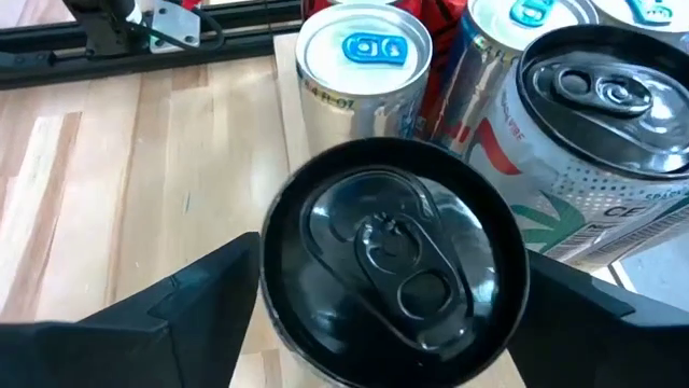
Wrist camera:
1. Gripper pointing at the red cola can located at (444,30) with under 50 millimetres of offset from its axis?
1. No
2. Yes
1.
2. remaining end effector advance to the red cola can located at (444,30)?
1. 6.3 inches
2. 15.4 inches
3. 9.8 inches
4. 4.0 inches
4.
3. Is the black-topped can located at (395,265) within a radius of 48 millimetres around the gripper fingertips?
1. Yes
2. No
1.
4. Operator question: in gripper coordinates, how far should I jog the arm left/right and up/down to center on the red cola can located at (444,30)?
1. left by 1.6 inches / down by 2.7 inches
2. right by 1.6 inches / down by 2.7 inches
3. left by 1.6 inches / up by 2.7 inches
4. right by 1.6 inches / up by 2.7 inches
4.
